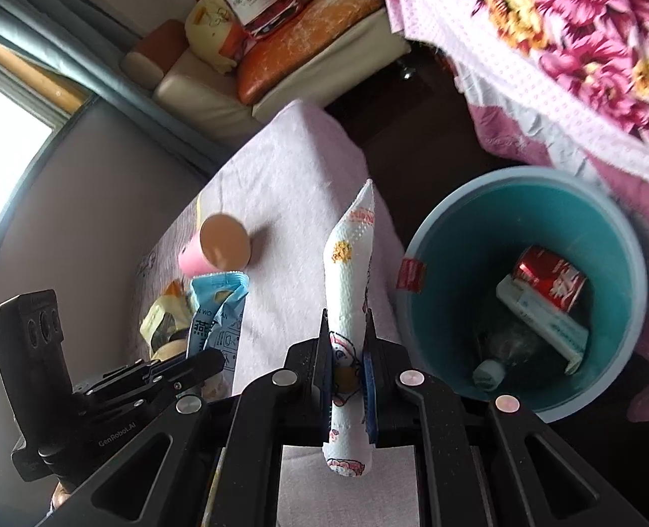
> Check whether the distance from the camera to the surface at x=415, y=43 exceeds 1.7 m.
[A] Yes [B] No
[B] No
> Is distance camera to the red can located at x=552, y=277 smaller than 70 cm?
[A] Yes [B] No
[A] Yes
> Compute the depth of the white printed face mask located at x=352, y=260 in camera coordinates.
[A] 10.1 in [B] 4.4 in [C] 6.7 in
[B] 4.4 in
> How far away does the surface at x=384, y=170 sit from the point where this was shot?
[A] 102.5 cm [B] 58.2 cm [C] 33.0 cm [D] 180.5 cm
[A] 102.5 cm
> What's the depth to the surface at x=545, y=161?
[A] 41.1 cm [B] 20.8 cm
[A] 41.1 cm
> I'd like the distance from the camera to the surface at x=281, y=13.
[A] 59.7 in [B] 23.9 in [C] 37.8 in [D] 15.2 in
[C] 37.8 in
